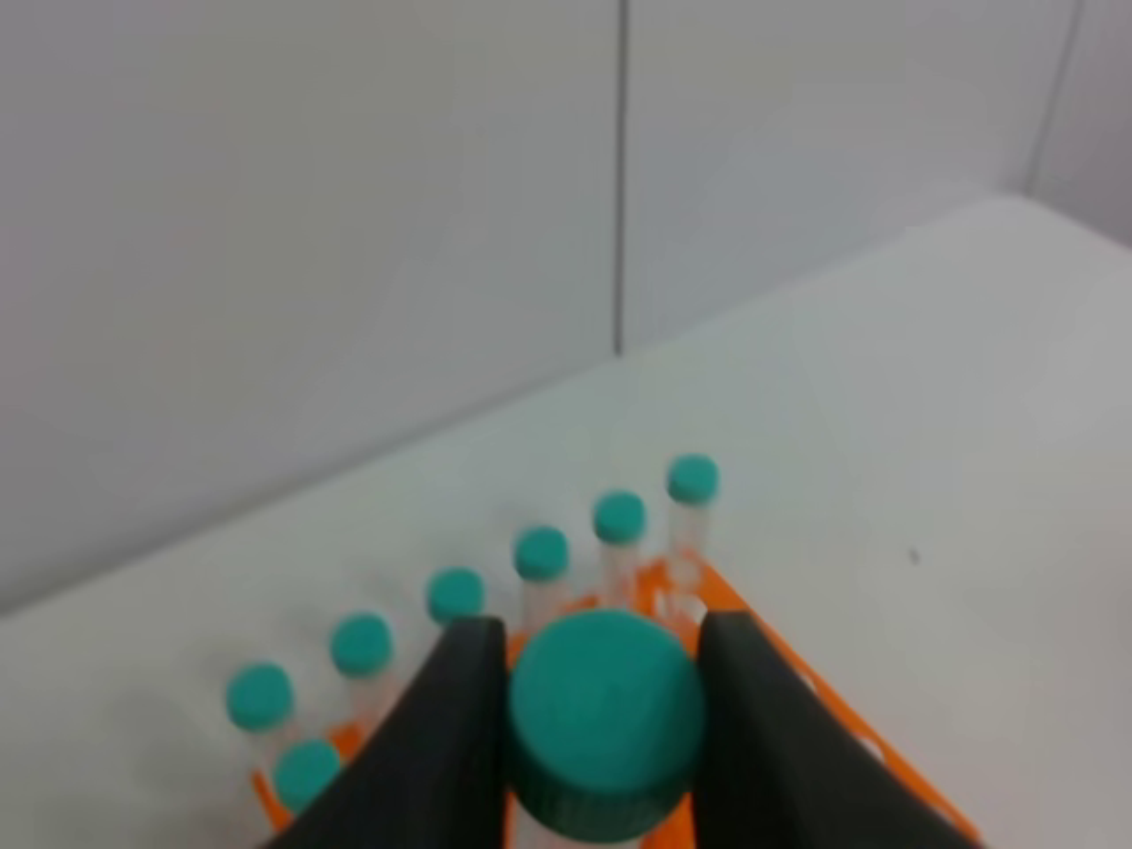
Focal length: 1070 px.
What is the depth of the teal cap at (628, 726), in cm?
10.5
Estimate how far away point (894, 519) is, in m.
0.61
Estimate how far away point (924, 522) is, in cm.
60.4
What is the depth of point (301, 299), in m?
0.54
